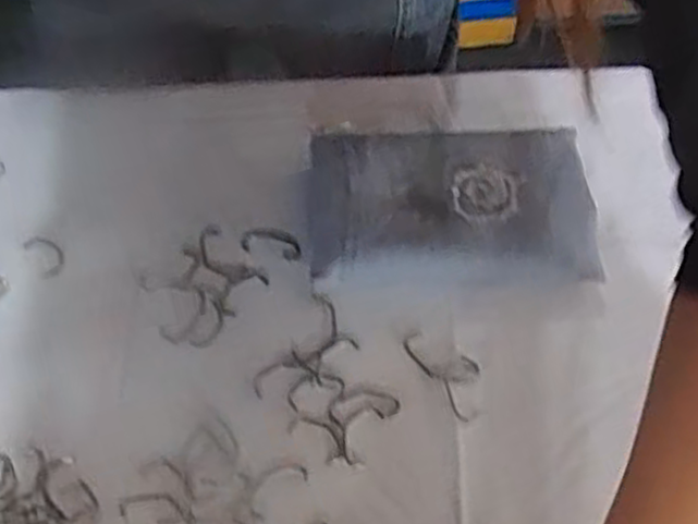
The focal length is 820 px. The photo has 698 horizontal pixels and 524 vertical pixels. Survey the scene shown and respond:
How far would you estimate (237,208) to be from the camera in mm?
511

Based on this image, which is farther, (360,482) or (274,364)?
(274,364)

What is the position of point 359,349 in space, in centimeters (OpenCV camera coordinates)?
(0.6, 4.8, 44.9)

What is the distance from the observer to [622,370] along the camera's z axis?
0.42 meters

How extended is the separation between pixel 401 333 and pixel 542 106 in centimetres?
19.1

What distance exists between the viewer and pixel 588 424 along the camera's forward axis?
410 millimetres

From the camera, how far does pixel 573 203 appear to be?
46.9 centimetres

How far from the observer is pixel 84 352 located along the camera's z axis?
17.93 inches

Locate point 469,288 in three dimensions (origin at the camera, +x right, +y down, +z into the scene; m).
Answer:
(0.068, 0.015, 0.456)

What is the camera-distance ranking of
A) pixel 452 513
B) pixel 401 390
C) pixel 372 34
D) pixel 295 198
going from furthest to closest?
pixel 372 34
pixel 295 198
pixel 401 390
pixel 452 513

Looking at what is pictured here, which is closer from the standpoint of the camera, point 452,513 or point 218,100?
point 452,513

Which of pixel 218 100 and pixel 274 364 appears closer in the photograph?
pixel 274 364

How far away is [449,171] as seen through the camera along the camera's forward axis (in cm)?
48.1

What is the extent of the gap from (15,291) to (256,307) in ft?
0.44

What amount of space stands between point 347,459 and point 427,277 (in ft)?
0.36

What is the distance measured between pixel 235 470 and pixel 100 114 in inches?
10.28

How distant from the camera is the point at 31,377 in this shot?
450 millimetres

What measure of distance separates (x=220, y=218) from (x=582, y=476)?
25.9 cm

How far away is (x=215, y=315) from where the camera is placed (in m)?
0.47

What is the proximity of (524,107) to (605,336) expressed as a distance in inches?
6.89

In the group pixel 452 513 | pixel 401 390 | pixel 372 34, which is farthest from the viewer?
pixel 372 34

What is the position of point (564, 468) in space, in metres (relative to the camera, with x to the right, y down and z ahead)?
(0.107, 0.103, 0.399)

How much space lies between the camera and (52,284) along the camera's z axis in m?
0.48
